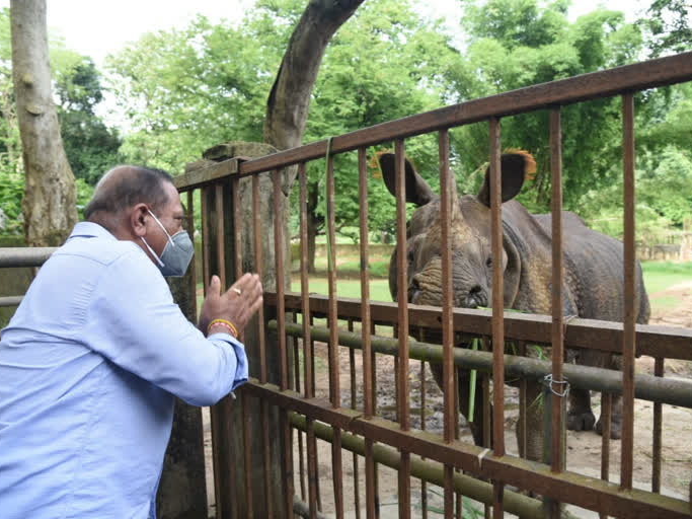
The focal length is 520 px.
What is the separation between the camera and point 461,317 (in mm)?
2220

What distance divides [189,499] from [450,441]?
2.28 meters

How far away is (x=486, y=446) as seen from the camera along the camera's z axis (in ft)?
7.50

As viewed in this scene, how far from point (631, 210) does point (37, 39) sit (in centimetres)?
922

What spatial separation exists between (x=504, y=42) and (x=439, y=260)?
17585 mm

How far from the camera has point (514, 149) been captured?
3.44 metres

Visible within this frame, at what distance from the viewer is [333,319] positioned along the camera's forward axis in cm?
222

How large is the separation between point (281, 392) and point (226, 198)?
117 centimetres

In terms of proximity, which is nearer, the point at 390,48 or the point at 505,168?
the point at 505,168

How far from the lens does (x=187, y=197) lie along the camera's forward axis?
3332mm

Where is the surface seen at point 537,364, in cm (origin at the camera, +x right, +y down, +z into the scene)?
(67, 36, 180)

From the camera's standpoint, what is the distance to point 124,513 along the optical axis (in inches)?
69.8

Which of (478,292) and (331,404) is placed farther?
(478,292)

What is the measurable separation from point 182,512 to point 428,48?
58.2ft

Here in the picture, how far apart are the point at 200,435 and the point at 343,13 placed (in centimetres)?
547

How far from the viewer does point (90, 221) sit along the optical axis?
2007mm

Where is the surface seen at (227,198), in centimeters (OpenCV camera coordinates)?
(-69, -36, 305)

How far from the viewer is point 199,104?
612 inches

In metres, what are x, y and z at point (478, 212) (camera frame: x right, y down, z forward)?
(0.93, -0.33, 3.65)

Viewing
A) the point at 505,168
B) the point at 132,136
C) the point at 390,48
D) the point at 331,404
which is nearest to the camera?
the point at 331,404

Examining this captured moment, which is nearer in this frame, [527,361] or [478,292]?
[527,361]

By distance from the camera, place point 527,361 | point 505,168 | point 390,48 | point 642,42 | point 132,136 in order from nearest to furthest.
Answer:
point 527,361, point 505,168, point 642,42, point 390,48, point 132,136

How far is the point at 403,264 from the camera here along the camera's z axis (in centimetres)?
187
